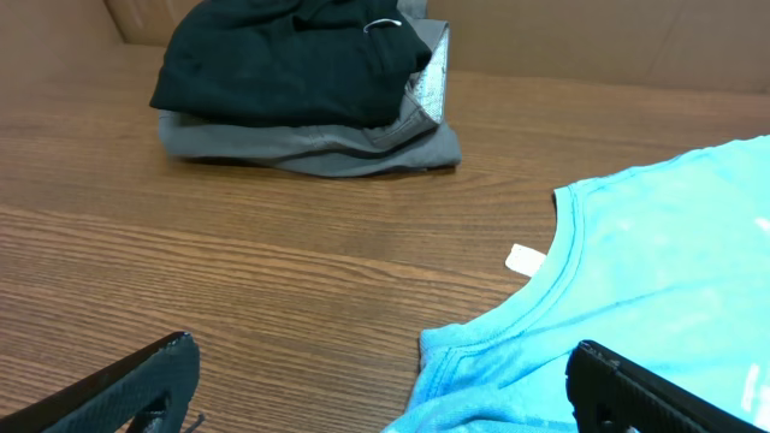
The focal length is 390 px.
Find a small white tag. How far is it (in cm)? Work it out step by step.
Location: (525, 259)
Opposite edges: (510, 253), (539, 267)
Apparent size = √((539 - 510)² + (267 - 253)²) = 32 px
True size ≈ 2.2 cm
Depth = focal length × true size / apparent size = 390 × 2.2 / 32 = 26.8 cm
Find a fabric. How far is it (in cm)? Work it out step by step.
Location: (277, 64)
Opposite edges: (164, 63), (426, 63)
Apparent size = 426 - 164 = 262 px
True size ≈ 21.6 cm
Depth = focal length × true size / apparent size = 390 × 21.6 / 262 = 32.2 cm
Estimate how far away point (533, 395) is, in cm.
20.7
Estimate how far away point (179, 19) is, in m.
0.570
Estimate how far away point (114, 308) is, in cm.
24.6
